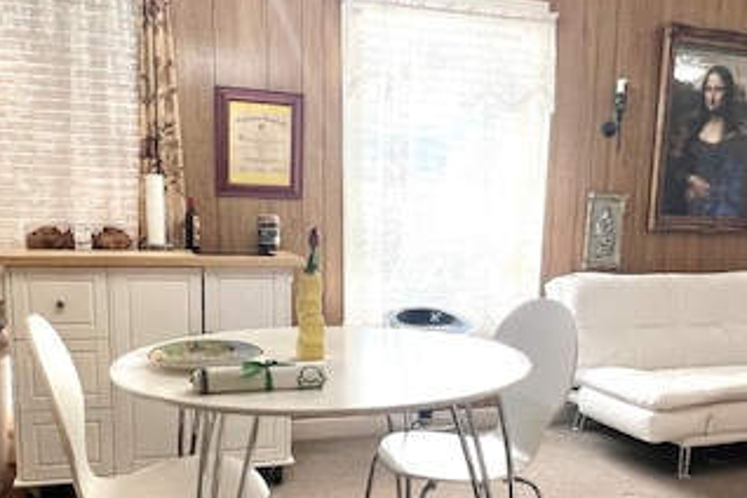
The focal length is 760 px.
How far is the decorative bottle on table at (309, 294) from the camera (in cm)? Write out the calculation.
Opposite edges: (311, 226), (316, 361)
Actual size ≈ 31.8 cm
Size in the image = √((316 − 311)² + (361 − 226)²) = 135 px
Distance = focal length × actual size / size in the image = 760 × 31.8 / 135 = 179.0 cm
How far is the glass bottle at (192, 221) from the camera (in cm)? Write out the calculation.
Opposite edges: (192, 198), (192, 252)
Actual size ≈ 22.1 cm
Size in the image = 252 − 198 = 54 px
Distance = focal length × actual size / size in the image = 760 × 22.1 / 54 = 311.0 cm
